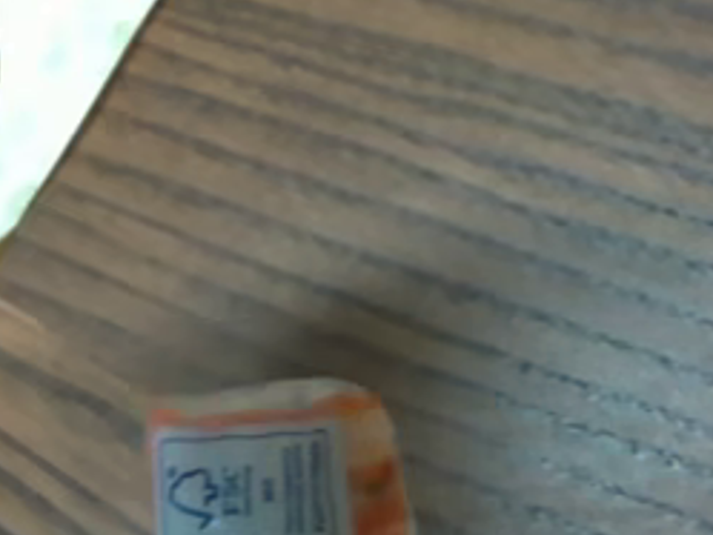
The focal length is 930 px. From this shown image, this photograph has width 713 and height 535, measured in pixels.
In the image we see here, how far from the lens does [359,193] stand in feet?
0.473

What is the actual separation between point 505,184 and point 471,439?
0.127 feet

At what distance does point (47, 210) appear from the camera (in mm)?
146

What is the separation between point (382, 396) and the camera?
0.451 ft

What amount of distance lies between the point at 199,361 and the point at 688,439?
0.072 metres

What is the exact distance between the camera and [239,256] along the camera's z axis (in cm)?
14.3

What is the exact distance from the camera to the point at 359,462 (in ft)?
0.280

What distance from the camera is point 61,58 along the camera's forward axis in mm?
140

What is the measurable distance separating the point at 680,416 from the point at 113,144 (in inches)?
3.76

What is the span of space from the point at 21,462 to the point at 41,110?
0.054m

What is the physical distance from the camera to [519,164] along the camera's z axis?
5.66 inches

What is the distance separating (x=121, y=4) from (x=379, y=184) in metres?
0.049

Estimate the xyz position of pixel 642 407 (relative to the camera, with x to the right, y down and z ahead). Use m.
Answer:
(0.041, 0.020, 0.135)

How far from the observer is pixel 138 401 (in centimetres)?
13.9

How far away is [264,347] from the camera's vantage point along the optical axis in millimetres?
139

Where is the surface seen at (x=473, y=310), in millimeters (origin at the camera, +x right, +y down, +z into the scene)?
(17, 6, 139)

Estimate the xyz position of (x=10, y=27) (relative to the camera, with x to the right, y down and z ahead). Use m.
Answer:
(-0.052, -0.036, 0.137)

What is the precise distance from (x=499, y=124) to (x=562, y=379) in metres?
0.040
